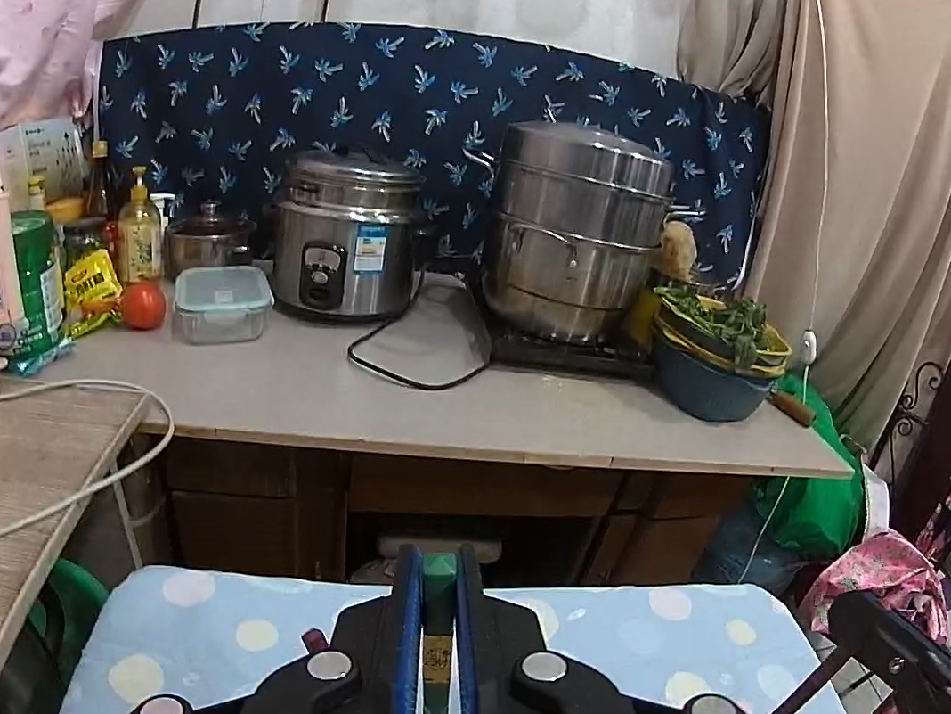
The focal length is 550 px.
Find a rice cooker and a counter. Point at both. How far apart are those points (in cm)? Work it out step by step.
Rice cooker: at (345, 249), depth ~ 78.9 cm
Counter: at (524, 418), depth ~ 70.1 cm
Difference across the image ~ 35.6 cm
Depth difference = 78.9 - 70.1 = 8.8 cm
Total distance = sqrt(difference across the image**2 + depth difference**2) = sqrt(35.6**2 + 8.8**2) = 36.7 cm
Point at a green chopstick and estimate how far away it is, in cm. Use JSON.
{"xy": [433, 693], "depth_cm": 11.1}
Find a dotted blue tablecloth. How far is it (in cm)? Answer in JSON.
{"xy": [659, 630], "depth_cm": 45.4}
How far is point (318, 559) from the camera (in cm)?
87.5
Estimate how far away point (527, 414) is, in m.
0.71
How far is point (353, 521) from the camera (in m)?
0.94
